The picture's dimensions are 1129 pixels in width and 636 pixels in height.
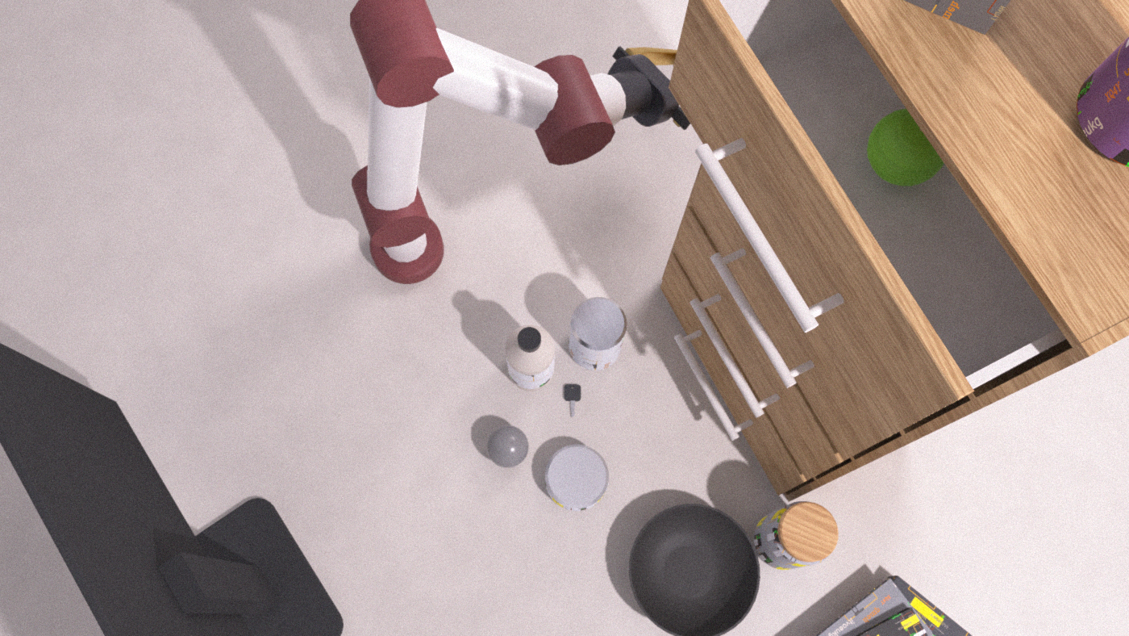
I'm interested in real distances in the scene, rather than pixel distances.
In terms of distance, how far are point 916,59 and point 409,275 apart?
83.1 cm

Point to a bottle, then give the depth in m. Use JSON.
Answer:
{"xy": [530, 357], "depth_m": 1.175}

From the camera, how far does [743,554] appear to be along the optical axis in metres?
1.20

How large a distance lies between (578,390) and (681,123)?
1.316 ft

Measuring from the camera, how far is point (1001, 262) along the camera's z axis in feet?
2.39

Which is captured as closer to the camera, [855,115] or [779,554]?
[855,115]

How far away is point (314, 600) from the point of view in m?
1.19

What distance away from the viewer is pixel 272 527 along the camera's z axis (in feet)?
3.99

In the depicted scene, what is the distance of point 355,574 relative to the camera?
120.9cm

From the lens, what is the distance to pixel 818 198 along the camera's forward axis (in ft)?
2.01

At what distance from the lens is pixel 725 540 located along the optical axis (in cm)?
121.5

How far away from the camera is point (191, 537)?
3.647ft

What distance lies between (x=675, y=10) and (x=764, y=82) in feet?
3.05

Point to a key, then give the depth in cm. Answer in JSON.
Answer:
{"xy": [572, 395], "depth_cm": 128.5}

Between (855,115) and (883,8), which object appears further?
(855,115)

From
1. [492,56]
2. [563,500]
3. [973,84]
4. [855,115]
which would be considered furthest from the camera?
[563,500]

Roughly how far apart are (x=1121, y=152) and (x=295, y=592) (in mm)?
1035

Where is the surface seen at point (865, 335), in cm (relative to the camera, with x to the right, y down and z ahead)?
(20.8, 1.2, 63.7)

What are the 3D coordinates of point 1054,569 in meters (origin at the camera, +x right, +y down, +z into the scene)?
(0.653, 0.335, 1.229)
